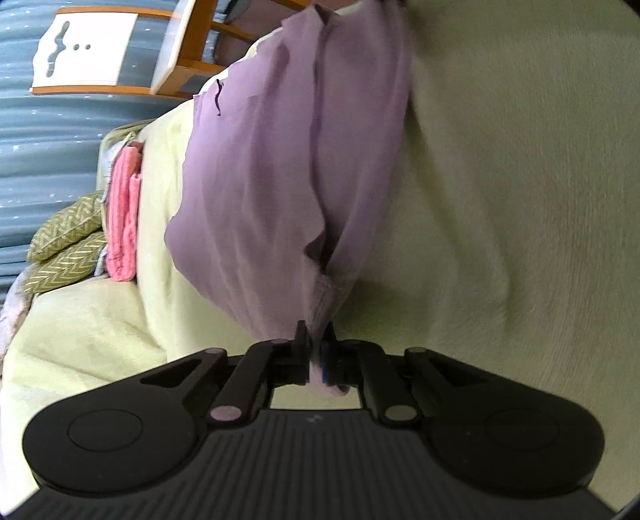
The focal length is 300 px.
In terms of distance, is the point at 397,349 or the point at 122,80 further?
the point at 122,80

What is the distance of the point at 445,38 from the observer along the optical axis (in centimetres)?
11.6

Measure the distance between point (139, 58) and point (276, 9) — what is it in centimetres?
69.7

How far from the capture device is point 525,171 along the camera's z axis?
0.10 metres

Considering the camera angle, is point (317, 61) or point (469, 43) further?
point (317, 61)

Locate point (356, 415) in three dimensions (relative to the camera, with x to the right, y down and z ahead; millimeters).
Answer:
(9, 36, 62)

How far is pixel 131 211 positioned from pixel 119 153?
0.19 m

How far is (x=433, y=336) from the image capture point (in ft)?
0.46

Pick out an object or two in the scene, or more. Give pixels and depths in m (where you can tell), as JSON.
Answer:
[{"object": "blue curtain", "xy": [40, 140]}, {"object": "purple garment", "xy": [280, 160]}, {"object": "wooden chair", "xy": [120, 48], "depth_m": 0.672}, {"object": "light green bed cover", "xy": [520, 200], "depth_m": 0.104}]

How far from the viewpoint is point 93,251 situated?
75.5cm

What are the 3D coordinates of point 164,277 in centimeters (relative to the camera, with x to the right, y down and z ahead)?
(-33.5, 4.1, 59.9)

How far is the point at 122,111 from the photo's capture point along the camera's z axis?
1.06 metres

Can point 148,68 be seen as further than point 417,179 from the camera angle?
Yes

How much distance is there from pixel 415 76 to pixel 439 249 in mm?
94

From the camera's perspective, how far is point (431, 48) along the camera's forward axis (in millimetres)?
123

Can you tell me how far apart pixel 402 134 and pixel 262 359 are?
12.7 centimetres

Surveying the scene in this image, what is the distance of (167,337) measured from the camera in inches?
24.71

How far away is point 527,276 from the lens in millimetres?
103
